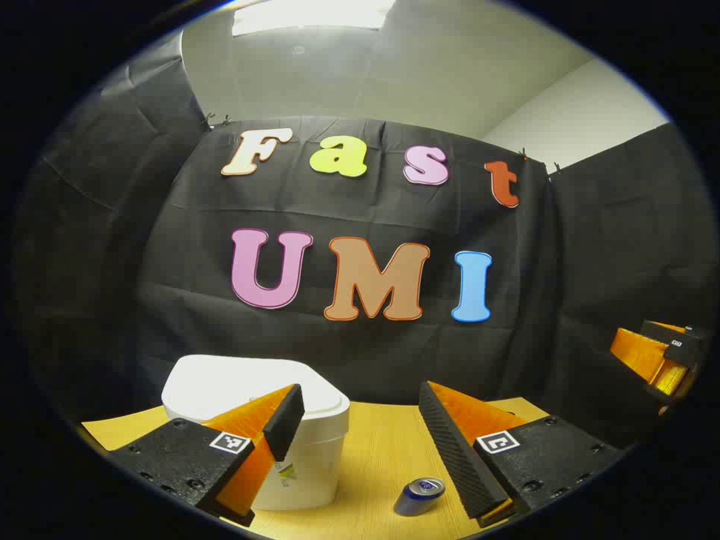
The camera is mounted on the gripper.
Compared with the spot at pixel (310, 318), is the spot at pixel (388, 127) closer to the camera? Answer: No
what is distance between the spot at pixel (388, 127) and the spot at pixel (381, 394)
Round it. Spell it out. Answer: One hundred twenty-two centimetres
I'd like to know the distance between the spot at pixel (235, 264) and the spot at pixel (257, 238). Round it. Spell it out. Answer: Thirteen centimetres
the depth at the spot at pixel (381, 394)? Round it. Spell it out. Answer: Seventy-three centimetres
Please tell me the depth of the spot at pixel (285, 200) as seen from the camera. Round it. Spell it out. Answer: Seventy-eight centimetres
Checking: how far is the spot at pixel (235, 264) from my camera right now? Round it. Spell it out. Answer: Seventy-five centimetres
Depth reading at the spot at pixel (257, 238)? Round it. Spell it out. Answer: Seventy-six centimetres
